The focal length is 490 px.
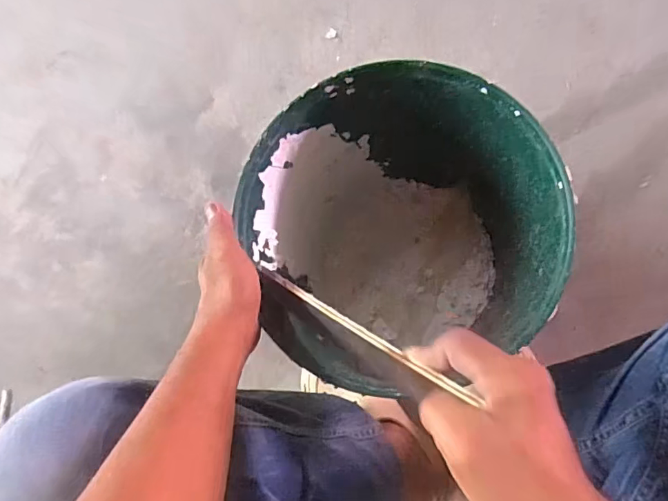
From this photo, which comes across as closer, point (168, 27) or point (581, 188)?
point (581, 188)

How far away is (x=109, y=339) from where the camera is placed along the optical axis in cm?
78.8

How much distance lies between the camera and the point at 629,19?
70.7 centimetres

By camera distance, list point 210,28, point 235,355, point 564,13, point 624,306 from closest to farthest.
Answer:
point 235,355 → point 624,306 → point 564,13 → point 210,28

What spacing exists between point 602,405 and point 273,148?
0.389m

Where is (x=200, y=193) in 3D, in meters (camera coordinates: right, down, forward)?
(-0.215, -0.093, 0.816)

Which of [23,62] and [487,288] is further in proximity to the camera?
[23,62]

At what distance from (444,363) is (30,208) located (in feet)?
2.703

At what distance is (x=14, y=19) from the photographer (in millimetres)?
863

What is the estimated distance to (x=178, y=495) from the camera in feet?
1.002

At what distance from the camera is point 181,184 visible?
0.820 metres

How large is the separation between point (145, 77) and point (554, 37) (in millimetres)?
662

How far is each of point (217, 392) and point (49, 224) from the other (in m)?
0.633

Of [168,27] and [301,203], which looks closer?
[301,203]

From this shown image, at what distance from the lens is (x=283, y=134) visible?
0.476m

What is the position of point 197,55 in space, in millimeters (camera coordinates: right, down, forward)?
(-224, -324, 833)

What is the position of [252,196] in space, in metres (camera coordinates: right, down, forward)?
(-0.077, -0.052, 0.478)

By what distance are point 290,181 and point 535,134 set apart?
377 millimetres

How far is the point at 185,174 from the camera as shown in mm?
818

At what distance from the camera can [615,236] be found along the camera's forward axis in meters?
0.696

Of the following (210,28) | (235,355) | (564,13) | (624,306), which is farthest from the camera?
(210,28)

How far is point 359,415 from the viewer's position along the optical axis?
0.606m

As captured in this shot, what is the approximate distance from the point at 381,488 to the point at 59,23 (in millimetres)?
869
